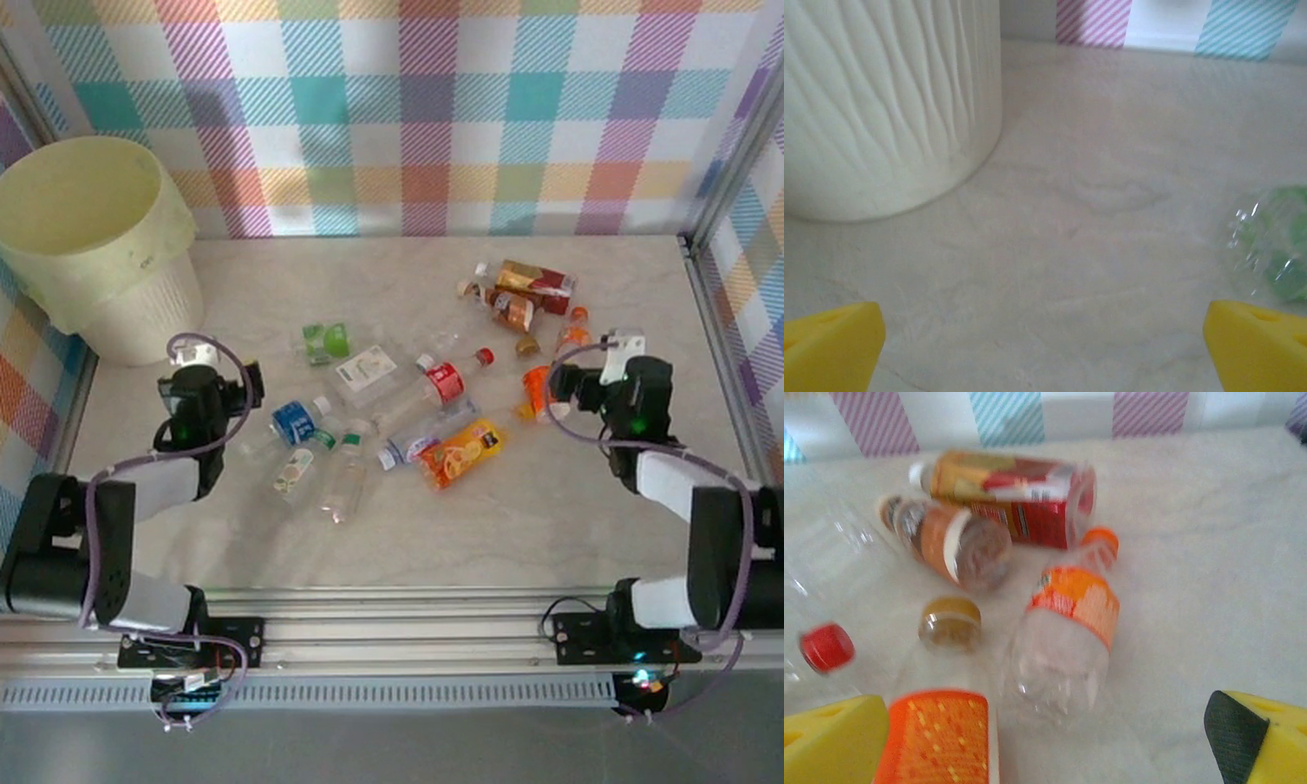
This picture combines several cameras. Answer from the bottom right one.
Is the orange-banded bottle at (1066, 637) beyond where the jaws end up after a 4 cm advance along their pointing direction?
Yes
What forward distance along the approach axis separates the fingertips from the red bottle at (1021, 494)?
Moving straight along its axis, the tool tip reaches the level of the red bottle at (1021, 494) after 0.187 m.
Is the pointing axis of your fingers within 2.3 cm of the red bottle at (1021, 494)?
No
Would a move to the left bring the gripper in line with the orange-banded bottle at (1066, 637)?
No
